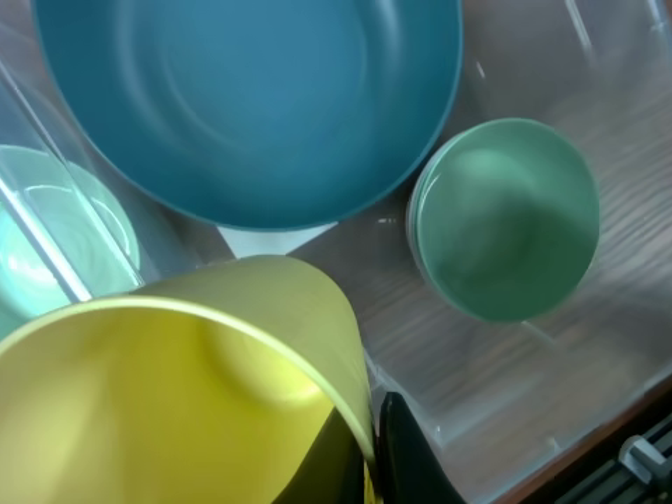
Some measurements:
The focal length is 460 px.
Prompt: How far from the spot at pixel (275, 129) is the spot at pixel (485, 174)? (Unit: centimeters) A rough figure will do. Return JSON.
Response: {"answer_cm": 15}

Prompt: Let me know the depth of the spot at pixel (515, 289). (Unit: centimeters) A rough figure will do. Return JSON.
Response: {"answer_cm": 29}

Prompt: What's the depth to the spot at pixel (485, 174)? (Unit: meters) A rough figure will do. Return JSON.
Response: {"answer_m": 0.31}

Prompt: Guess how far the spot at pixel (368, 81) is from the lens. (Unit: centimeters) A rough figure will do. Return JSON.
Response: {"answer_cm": 30}

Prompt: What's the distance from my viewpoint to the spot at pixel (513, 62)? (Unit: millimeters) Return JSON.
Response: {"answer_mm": 317}

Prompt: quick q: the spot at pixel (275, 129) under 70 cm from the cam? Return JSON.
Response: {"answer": true}

